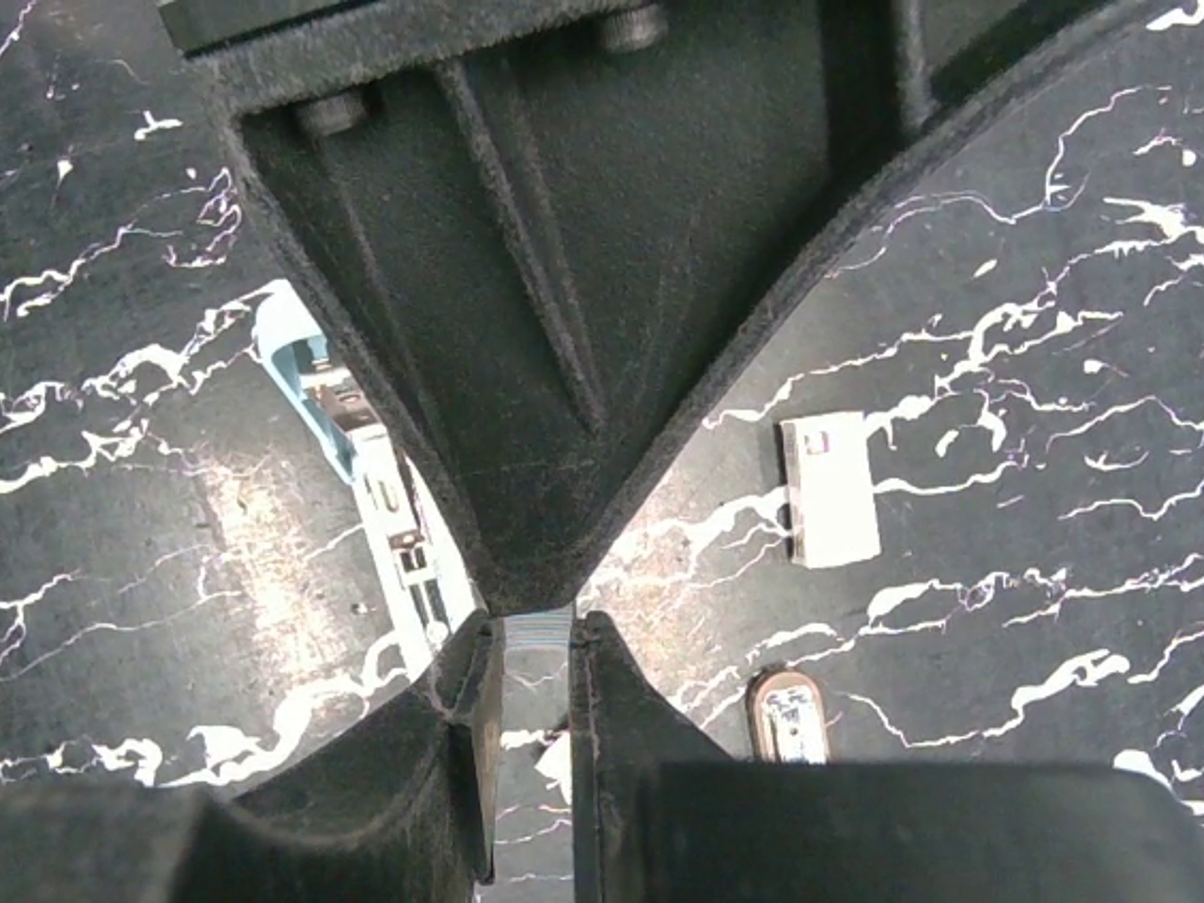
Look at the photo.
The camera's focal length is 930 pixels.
Estimate the actual length of the white block. Use cm. Answer in a sentence.
=> The estimate for the length of the white block is 5.5 centimetres.
Estimate the camera's range to the white block. Use cm. Answer in a sentence.
=> The estimated depth of the white block from the camera is 33.4 centimetres.
What would you say the width of the white block is in cm? Answer in a sentence.
=> The real width of the white block is roughly 3.0 centimetres.
